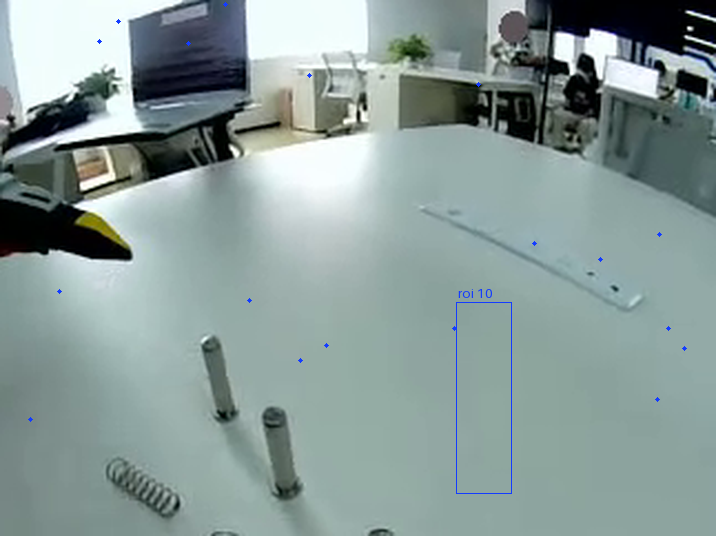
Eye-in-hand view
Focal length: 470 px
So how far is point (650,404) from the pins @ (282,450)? 27.8 centimetres
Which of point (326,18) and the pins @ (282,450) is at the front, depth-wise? The pins @ (282,450)
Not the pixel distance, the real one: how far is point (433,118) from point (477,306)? 390.5 centimetres
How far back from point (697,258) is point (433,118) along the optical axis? 344.8 centimetres
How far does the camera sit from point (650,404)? 30.2 centimetres
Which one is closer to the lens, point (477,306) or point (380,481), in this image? Point (380,481)
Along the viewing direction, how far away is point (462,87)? 405.9 centimetres
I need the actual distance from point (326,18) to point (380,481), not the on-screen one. 513.9 centimetres
